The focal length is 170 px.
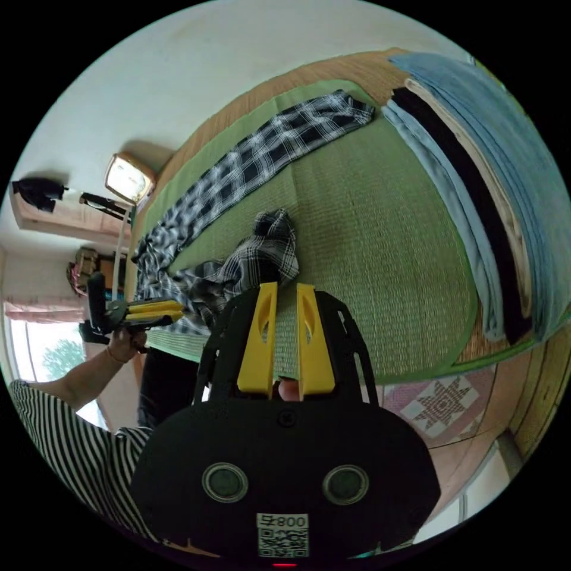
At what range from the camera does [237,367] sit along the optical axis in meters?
0.065

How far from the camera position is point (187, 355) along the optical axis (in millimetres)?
377

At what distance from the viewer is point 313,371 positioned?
0.216 ft

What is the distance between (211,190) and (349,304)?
441 mm

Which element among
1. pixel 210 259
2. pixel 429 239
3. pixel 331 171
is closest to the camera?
pixel 429 239

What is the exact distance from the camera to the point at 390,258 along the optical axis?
0.185 m

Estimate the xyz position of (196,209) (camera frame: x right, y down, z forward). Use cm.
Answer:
(-26.2, -23.4, 40.5)

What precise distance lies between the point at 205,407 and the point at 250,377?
22mm

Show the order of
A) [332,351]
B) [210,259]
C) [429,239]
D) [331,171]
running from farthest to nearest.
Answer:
1. [210,259]
2. [331,171]
3. [429,239]
4. [332,351]

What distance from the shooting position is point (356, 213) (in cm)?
20.8

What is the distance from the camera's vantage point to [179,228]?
1.475 ft

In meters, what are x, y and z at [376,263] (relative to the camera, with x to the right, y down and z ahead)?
(0.113, -0.035, 0.193)

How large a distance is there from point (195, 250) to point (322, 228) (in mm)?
332

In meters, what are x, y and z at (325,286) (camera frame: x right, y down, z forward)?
(0.051, -0.007, 0.224)

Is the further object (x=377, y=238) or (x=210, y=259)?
(x=210, y=259)

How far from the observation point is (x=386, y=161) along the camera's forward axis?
0.606 ft

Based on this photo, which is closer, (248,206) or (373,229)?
(373,229)

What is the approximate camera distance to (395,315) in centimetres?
17.8

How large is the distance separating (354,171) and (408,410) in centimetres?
93.7

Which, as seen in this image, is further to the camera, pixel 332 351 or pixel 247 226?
pixel 247 226

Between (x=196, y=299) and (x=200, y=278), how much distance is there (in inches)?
1.88

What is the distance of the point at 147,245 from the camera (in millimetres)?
602

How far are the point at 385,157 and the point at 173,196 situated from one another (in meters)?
0.716
